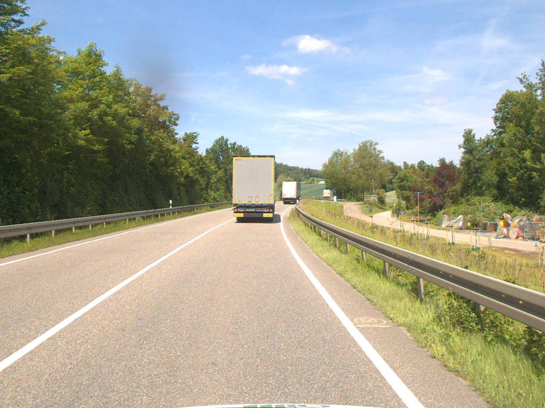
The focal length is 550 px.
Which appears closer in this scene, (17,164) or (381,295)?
(381,295)

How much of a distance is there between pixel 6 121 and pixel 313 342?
19.0m

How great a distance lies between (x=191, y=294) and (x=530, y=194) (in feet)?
245

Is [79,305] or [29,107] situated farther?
[29,107]

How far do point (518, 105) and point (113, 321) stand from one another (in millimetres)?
80594

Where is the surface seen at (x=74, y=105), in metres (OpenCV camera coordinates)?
(-9.66, -4.57, 26.50)

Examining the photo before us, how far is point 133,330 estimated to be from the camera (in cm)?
632

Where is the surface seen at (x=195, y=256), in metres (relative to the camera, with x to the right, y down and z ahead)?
(-2.04, 1.32, 14.46)

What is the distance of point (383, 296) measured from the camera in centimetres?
821

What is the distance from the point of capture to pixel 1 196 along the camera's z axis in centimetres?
2168

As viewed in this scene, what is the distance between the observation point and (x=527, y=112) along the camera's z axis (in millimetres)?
74735

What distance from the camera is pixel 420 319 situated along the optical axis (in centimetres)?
663

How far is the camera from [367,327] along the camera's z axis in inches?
261

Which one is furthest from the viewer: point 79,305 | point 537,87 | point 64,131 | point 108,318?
point 537,87

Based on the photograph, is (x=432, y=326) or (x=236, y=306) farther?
(x=236, y=306)

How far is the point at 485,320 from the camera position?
5.89m

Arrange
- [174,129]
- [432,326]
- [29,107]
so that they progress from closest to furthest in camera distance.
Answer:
[432,326] < [29,107] < [174,129]

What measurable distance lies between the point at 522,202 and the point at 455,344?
249ft

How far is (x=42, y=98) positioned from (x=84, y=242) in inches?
309

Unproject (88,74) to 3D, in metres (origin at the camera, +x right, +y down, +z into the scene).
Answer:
(-10.49, -7.03, 31.08)

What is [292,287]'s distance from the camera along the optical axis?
379 inches

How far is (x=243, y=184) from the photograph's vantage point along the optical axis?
3259 centimetres

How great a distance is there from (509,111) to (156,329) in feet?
266
